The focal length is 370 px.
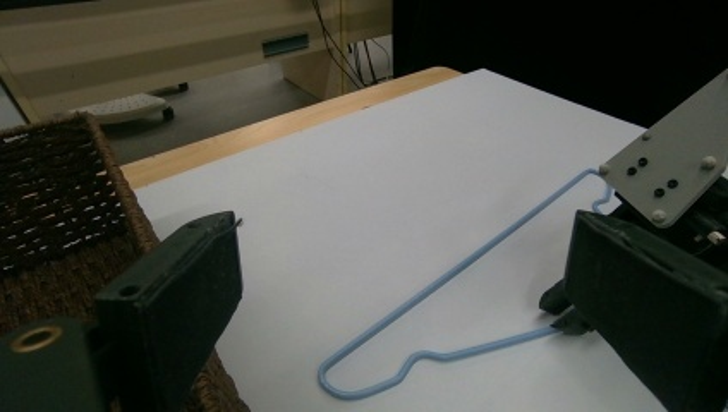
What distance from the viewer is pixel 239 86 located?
2053 mm

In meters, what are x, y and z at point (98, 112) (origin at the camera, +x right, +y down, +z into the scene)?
(-1.131, -0.399, 1.572)

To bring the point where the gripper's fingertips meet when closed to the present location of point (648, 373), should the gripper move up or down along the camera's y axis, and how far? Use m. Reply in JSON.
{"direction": "down", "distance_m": 0.025}

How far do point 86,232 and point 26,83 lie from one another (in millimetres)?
1135

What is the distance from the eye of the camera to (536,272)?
0.33 metres

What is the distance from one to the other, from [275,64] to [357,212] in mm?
2169

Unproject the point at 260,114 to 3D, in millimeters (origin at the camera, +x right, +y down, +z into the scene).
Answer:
(-506, -447, 1805)

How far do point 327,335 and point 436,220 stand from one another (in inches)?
6.45

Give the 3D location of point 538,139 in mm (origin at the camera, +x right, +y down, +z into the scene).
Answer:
(234, -89, 500)

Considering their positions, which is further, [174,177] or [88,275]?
[174,177]

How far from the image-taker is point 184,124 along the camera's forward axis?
1726mm

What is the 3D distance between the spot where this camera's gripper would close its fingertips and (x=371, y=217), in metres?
0.27

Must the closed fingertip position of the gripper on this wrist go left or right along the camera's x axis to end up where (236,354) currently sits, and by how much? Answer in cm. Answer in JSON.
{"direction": "left", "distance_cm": 10.1}

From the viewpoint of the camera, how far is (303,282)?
0.32 meters

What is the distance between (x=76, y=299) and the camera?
0.29 meters

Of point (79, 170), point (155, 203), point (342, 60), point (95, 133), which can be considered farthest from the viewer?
point (342, 60)

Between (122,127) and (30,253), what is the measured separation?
1672 mm

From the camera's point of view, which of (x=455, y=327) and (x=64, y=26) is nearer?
(x=455, y=327)

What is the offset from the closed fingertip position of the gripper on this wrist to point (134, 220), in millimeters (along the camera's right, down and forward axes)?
(-127, 0, 77)

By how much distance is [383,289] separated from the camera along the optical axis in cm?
31.1

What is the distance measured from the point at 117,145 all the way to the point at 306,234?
5.317ft

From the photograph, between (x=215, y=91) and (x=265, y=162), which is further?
(x=215, y=91)

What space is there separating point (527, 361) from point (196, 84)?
2.24m

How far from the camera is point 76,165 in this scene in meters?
0.30

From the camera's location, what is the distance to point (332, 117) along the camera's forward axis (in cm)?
57.2

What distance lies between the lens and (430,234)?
1.187 feet

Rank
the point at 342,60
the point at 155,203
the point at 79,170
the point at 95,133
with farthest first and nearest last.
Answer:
1. the point at 342,60
2. the point at 155,203
3. the point at 79,170
4. the point at 95,133
